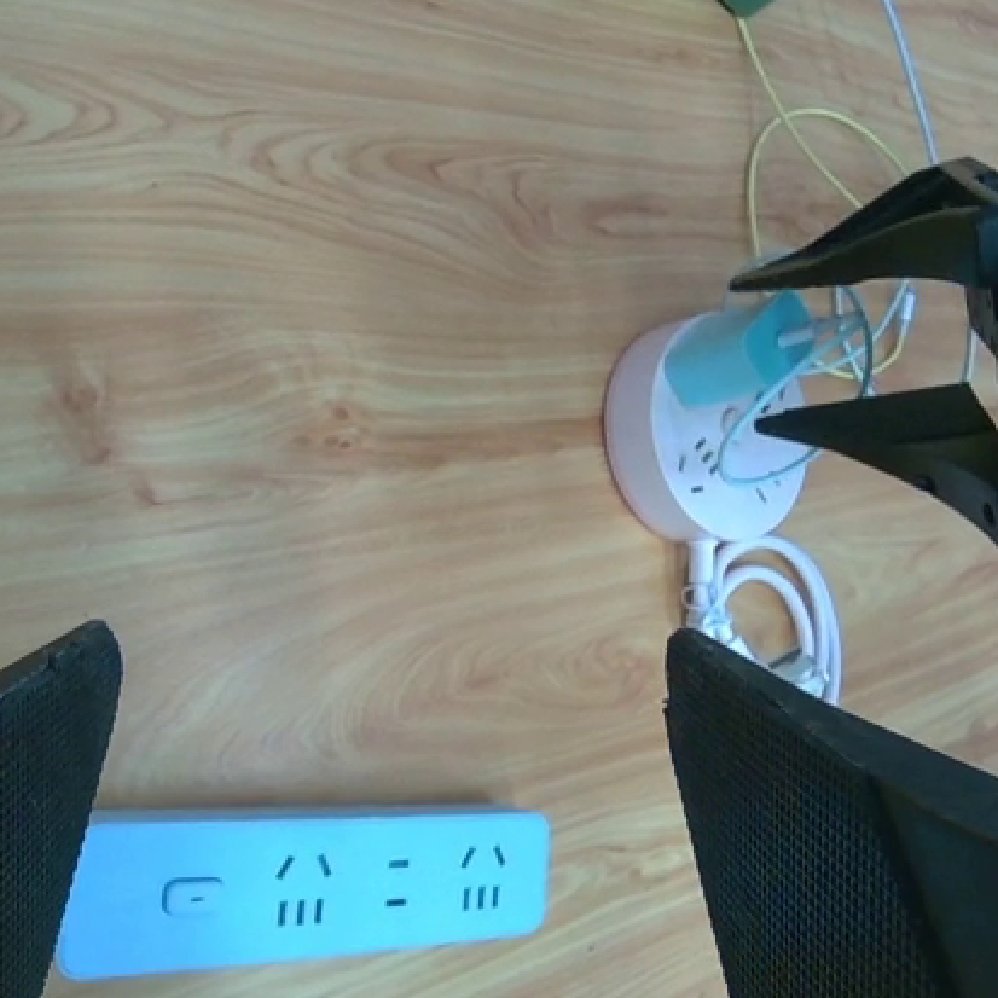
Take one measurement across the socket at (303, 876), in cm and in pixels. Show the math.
Physical size ≈ 4.6 cm
Endpoints: (302, 811), (305, 958)
Size in pixels = √((305 - 302)² + (958 - 811)²) = 147 px
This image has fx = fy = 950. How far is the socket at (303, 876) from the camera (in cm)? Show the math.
Distance = focal length × physical size / size in pixels = 950 × 4.6 / 147 = 29.7 cm
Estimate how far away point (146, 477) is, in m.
0.306
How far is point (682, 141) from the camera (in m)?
0.444
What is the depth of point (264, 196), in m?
0.333
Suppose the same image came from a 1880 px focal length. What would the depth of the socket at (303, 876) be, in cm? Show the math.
Distance = focal length × physical size / size in pixels = 1880 × 4.6 / 147 = 58.8 cm
